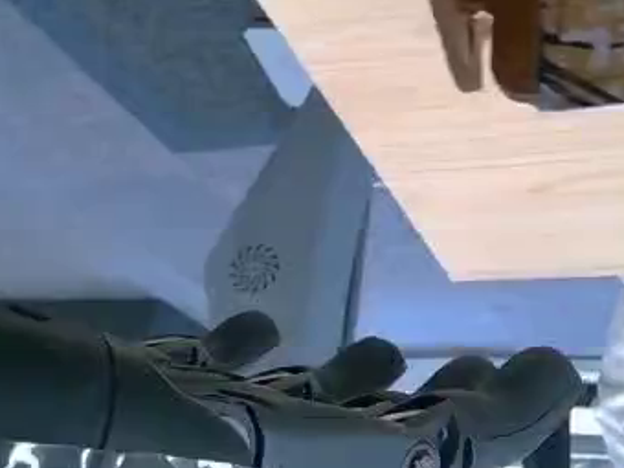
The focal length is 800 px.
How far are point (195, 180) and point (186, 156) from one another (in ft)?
0.47

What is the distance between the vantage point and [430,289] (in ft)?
9.12

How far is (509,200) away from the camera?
0.49 m

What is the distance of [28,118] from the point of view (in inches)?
80.82

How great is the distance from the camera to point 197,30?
5.264 feet

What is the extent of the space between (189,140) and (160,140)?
8.1 centimetres

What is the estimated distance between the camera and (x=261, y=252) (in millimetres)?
1353

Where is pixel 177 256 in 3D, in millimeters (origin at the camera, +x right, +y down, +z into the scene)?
(-465, 72, 2820)

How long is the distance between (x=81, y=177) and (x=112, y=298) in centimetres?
111.1

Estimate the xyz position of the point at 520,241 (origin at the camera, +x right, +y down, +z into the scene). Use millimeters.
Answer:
(145, 5, 543)

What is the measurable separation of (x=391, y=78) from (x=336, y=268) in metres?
1.05

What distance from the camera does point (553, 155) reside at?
0.43 meters

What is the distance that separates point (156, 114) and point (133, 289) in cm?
142.1

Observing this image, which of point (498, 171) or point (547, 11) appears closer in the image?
point (547, 11)

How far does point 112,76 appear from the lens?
181.6 cm

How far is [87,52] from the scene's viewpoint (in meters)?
1.74

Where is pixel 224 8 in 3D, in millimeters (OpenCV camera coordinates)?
(-167, -439, 1526)

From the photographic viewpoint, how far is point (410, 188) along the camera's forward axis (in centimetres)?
49.1

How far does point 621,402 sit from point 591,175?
42.6cm
